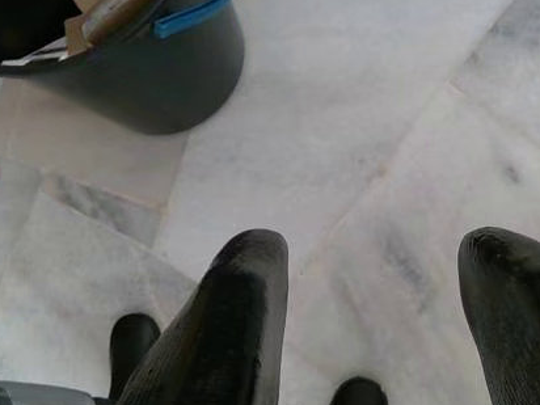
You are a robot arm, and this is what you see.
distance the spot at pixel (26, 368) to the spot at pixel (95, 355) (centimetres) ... 9.9
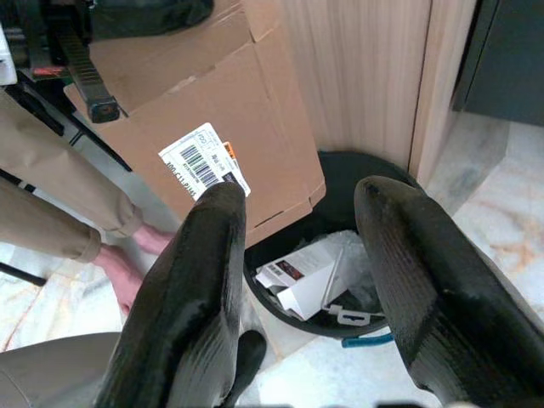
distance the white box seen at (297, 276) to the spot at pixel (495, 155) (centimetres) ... 58.0
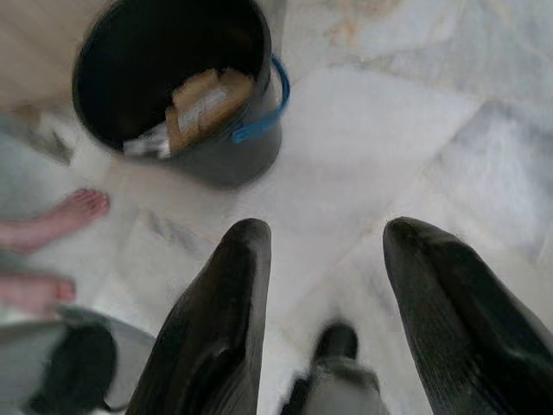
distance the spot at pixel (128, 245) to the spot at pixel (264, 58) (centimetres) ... 50.2
